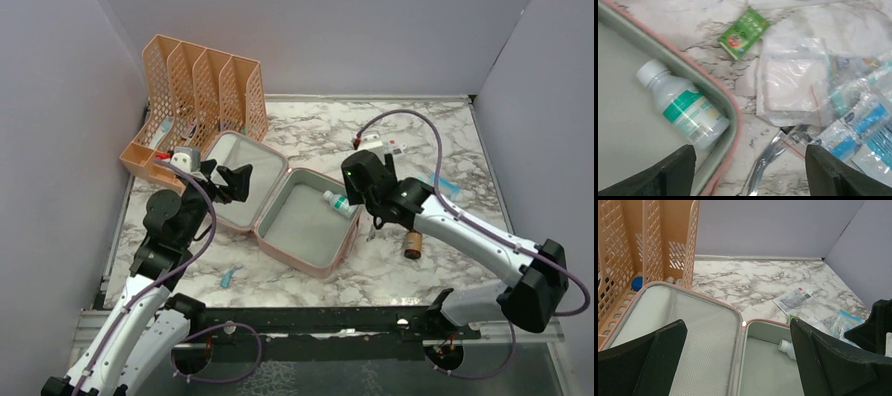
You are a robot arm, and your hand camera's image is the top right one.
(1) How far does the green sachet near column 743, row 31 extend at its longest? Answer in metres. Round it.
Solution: 0.06
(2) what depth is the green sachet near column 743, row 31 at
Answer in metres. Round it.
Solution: 0.30
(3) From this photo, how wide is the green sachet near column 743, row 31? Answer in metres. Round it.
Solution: 0.03
